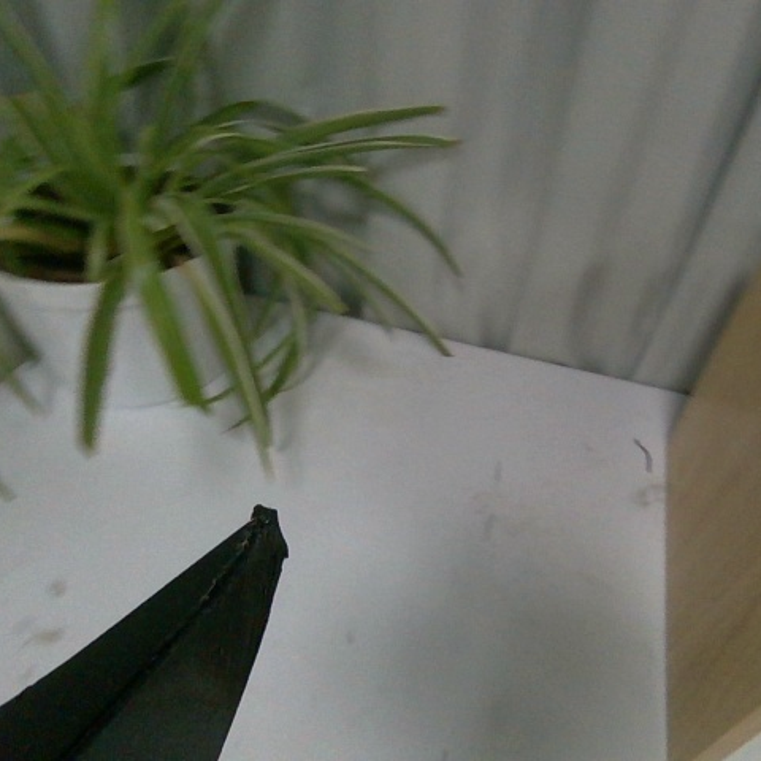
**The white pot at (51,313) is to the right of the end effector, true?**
No

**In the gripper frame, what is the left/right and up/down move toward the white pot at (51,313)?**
The gripper should go 27.6cm left and 8.9cm down.

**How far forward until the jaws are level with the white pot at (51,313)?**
The white pot at (51,313) is 29.6cm ahead.

